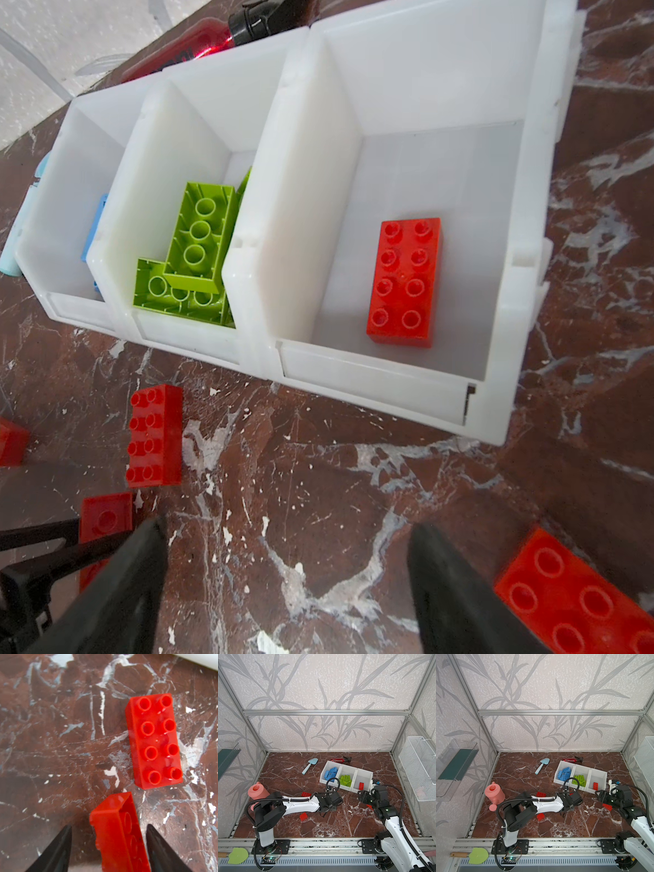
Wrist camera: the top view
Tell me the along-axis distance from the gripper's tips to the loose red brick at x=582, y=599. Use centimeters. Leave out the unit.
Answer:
1.6
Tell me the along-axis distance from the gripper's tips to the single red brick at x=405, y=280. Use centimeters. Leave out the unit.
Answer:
12.7
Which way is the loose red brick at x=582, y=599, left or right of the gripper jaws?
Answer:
right
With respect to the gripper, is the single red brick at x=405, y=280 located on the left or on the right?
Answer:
right
